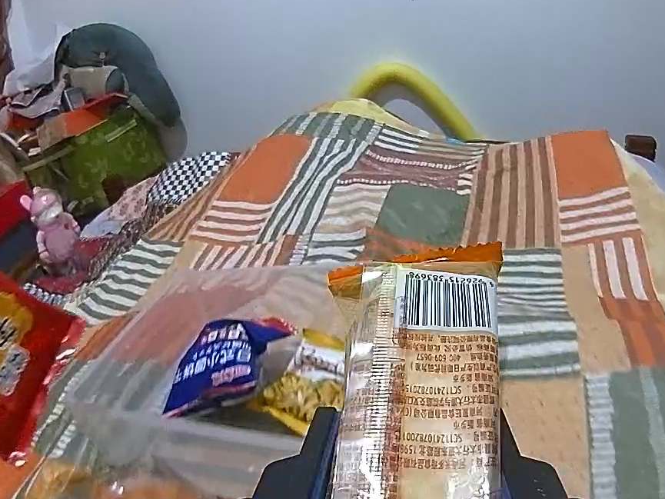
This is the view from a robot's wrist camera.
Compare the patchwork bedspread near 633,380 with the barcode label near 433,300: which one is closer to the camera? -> the barcode label
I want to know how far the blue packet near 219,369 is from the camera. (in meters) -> 0.297 meters
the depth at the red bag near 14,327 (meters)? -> 0.190 meters
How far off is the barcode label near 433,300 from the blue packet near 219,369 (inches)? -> 9.0 inches
